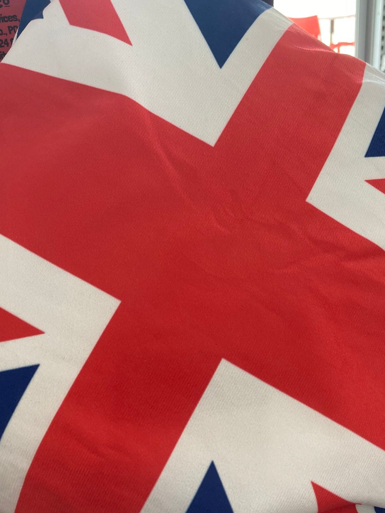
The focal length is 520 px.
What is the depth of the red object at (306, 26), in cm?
296.1
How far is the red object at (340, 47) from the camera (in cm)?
330.9
